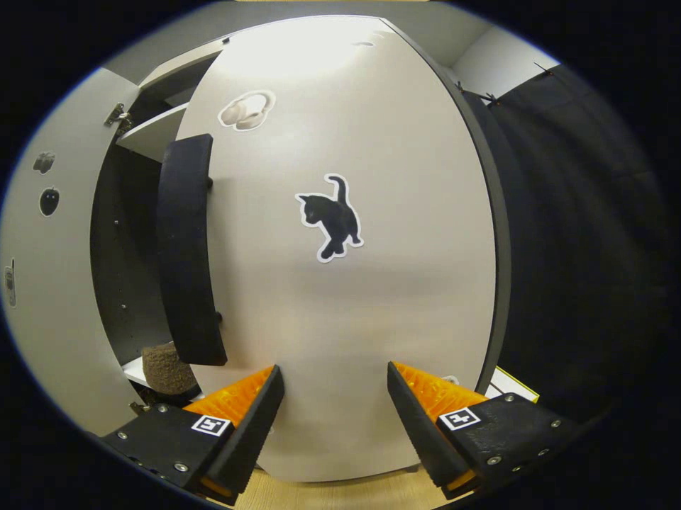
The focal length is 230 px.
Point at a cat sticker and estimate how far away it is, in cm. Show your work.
Pixel: (329, 213)
Edge pixels: (304, 225), (354, 209)
Size in the image = √((354 - 304)² + (225 - 209)²) = 52 px
True size ≈ 3.2 cm
Distance = focal length × true size / size in the image = 230 × 3.2 / 52 = 14.2 cm
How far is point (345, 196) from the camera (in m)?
0.132
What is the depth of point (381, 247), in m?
0.135
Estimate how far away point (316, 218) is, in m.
0.131
